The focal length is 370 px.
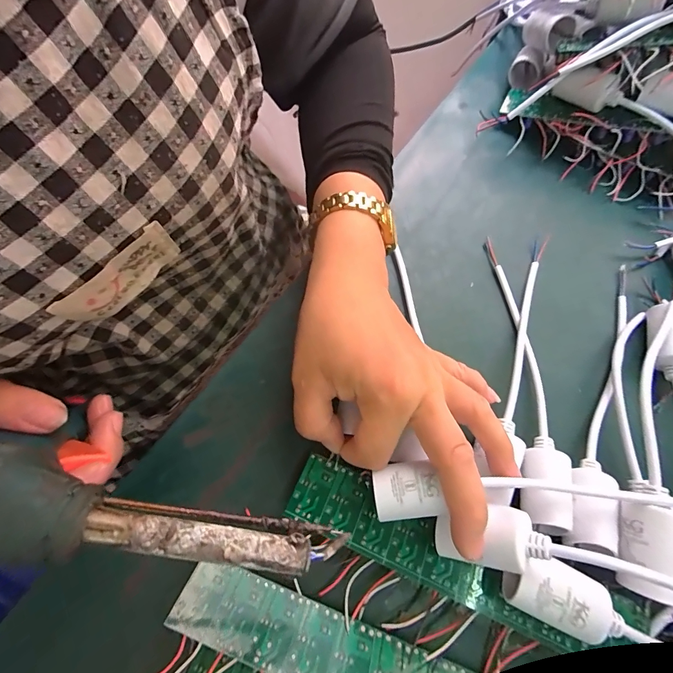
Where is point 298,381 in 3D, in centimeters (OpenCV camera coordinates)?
(-2.1, 2.5, 19.7)

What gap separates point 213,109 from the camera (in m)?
0.163

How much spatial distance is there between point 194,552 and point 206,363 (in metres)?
0.191

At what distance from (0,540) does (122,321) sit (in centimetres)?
13.8

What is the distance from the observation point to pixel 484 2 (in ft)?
1.752

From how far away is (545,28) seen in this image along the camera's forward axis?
12.75 inches

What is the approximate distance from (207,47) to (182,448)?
21.3 centimetres

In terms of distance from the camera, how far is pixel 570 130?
328 millimetres

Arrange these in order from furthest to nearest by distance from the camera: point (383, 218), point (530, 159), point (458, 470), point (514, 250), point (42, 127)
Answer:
point (530, 159)
point (514, 250)
point (383, 218)
point (458, 470)
point (42, 127)

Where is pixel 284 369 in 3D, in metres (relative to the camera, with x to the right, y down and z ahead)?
(-0.035, 0.022, 0.244)

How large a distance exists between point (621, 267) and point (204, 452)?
0.345 meters

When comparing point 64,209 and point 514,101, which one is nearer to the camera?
point 64,209

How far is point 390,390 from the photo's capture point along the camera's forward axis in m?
0.175

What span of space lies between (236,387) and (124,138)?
15.1 centimetres

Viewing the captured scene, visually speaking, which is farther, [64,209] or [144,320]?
[144,320]

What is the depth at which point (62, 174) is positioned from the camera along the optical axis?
13.7 centimetres

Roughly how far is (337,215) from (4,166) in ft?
0.487

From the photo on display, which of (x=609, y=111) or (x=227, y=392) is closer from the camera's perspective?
(x=227, y=392)

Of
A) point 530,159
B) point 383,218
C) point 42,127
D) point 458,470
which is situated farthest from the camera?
point 530,159

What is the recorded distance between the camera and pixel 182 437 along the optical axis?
9.21 inches

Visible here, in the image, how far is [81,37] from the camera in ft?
0.420

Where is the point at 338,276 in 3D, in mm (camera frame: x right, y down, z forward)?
(1, -32, 195)

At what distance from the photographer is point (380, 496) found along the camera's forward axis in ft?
0.611
